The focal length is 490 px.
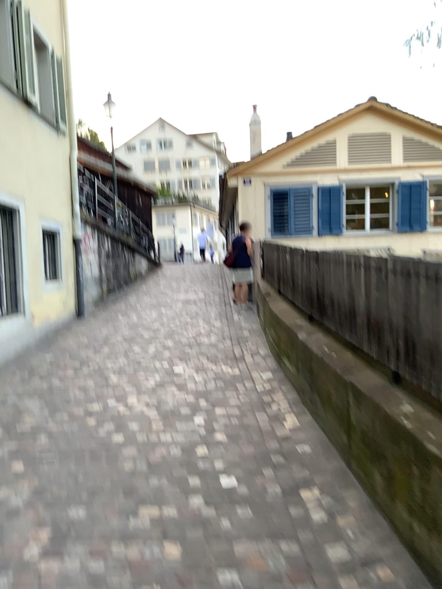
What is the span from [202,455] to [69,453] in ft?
2.80

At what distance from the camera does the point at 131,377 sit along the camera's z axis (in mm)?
4727

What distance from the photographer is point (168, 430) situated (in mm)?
3504

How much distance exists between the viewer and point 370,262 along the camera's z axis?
9.00 ft

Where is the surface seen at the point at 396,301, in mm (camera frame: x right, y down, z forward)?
(875, 67, 2426)

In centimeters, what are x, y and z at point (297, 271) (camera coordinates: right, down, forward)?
(72, -15, 455)

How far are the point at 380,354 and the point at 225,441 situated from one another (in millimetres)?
1281

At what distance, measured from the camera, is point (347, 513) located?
8.05ft

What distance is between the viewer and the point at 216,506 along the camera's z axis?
256cm

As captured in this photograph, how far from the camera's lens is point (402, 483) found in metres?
2.08

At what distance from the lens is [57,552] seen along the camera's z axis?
2180 mm

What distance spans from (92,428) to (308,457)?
1541mm

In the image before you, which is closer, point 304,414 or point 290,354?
point 304,414

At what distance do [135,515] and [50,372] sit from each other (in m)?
2.81

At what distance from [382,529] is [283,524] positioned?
466 millimetres

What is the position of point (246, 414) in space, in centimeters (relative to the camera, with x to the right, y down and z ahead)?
(21, 99, 381)

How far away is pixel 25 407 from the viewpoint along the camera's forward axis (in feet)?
12.8

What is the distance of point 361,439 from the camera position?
258 cm

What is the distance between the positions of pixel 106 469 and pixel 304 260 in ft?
7.67
